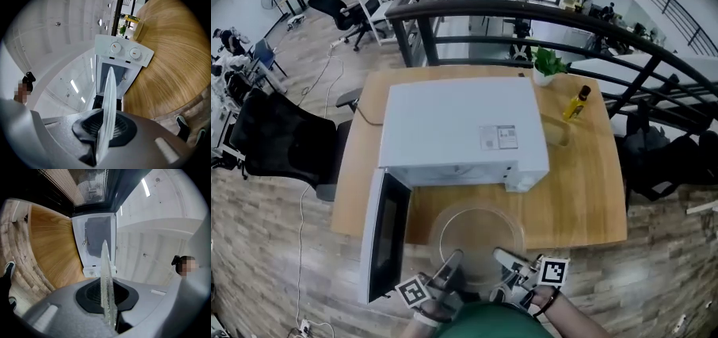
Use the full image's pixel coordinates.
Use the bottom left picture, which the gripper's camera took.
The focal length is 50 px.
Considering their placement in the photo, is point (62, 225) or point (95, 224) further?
point (95, 224)

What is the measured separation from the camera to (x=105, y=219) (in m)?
0.229

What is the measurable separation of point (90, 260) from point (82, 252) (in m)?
0.082

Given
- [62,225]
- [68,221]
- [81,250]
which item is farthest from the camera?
[81,250]

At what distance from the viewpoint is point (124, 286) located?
6.4cm

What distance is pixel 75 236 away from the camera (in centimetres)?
25.1

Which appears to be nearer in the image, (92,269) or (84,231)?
(84,231)

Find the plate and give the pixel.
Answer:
[106,277]

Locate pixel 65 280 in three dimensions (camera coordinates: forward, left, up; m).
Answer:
(0.167, 0.174, -0.122)

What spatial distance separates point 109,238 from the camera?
0.278 m

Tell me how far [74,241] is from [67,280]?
219 mm

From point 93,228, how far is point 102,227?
0.048 m

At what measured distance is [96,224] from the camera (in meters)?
0.240

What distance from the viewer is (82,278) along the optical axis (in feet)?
1.120

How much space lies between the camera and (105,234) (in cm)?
26.6

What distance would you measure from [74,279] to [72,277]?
21 mm

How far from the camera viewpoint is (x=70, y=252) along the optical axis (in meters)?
0.233

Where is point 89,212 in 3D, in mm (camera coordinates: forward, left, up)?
(188, 73, 184)
